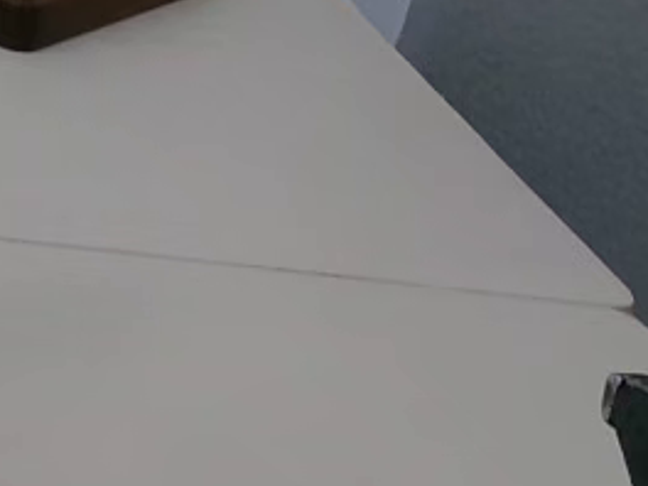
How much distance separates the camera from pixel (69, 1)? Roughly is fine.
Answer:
43 centimeters
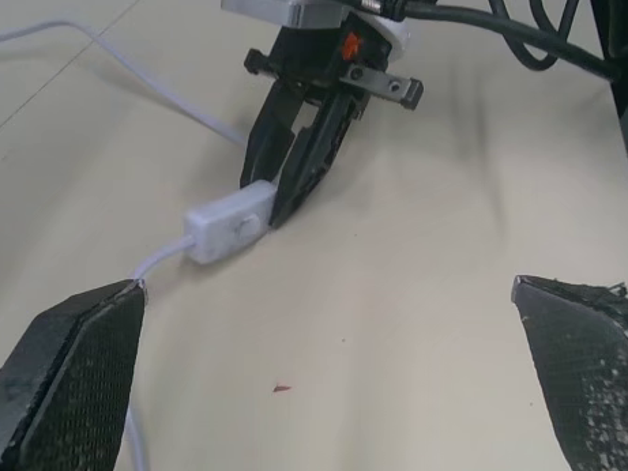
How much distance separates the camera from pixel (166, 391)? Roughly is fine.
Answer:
22 centimeters
